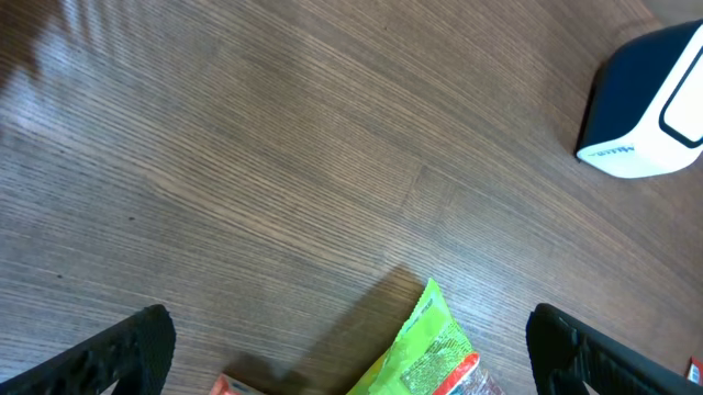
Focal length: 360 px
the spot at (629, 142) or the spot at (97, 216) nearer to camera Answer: The spot at (97, 216) is closer to the camera.
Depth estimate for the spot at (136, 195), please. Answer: It's roughly 0.203 meters from the lens.
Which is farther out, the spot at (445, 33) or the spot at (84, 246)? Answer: The spot at (445, 33) is more distant.
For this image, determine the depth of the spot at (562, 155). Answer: 0.340 meters or so.
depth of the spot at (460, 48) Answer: The spot at (460, 48) sits about 0.288 meters away.
